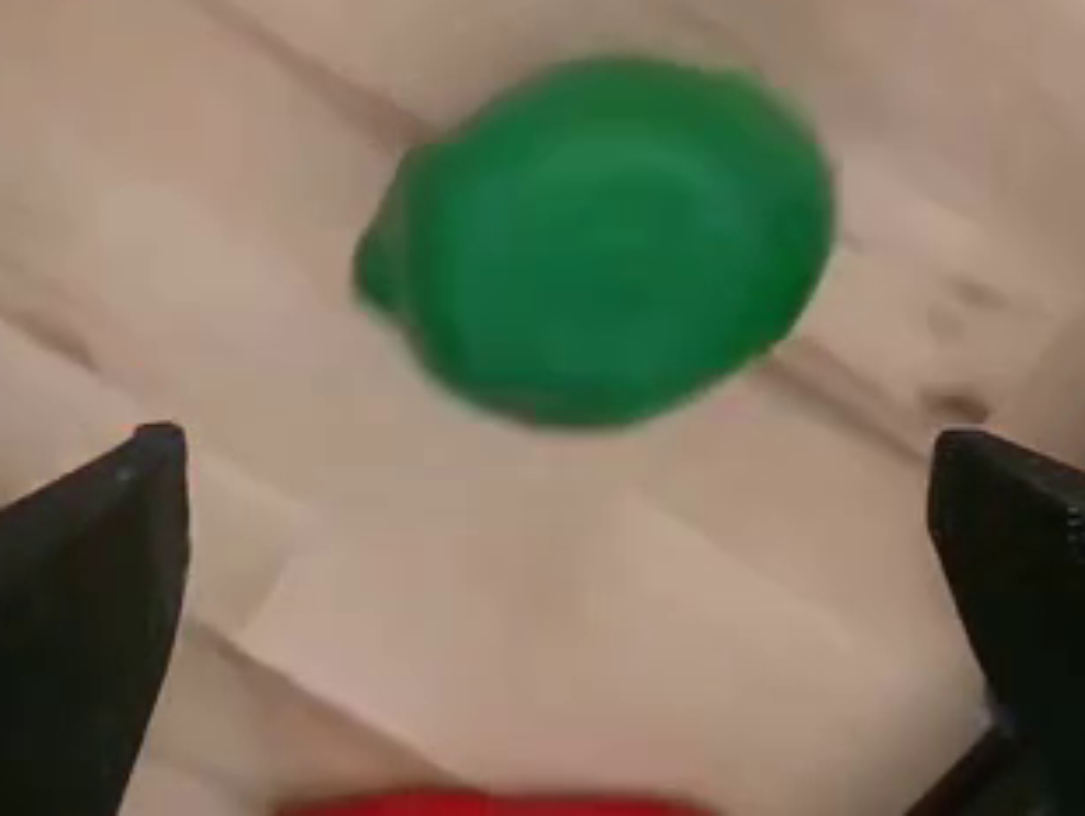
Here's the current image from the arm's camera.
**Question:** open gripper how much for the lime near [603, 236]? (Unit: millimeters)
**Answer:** Approximately 80 millimeters.

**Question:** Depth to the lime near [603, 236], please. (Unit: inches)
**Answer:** It's 7.3 inches away.

